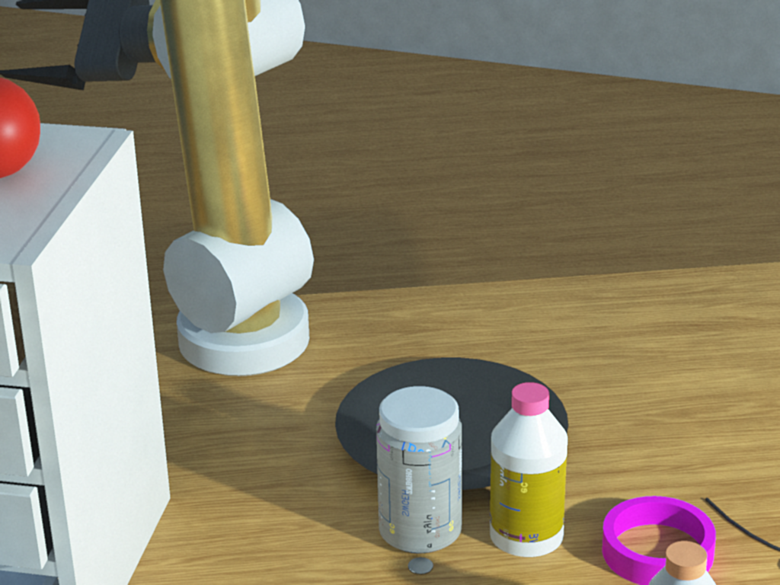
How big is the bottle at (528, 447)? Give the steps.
True size: about 15.3 cm
Opposite edges: (525, 556), (530, 382)
Size in the image = sqrt((530 - 525)^2 + (556 - 382)^2) = 174 px
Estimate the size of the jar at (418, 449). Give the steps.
True size: about 14.2 cm
Opposite edges: (418, 386), (418, 553)
Size in the image = 553 - 386 = 167 px
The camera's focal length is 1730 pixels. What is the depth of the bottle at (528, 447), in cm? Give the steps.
Depth = focal length * true size / size in the image = 1730 * 15.3 / 174 = 152.1 cm
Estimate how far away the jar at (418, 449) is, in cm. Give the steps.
Depth = focal length * true size / size in the image = 1730 * 14.2 / 167 = 147.1 cm
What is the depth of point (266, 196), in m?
1.68
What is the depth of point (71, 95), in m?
4.61
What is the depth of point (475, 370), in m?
1.69
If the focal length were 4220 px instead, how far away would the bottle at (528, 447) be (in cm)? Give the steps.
Depth = focal length * true size / size in the image = 4220 * 15.3 / 174 = 371.1 cm
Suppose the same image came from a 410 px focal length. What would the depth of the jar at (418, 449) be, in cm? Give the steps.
Depth = focal length * true size / size in the image = 410 * 14.2 / 167 = 34.9 cm
